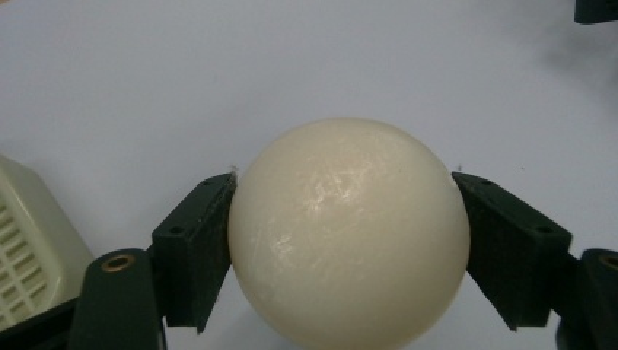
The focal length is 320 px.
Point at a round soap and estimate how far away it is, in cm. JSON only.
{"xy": [350, 231], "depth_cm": 7.1}
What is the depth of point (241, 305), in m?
0.162
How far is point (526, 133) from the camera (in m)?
0.215
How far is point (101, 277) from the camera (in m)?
0.060
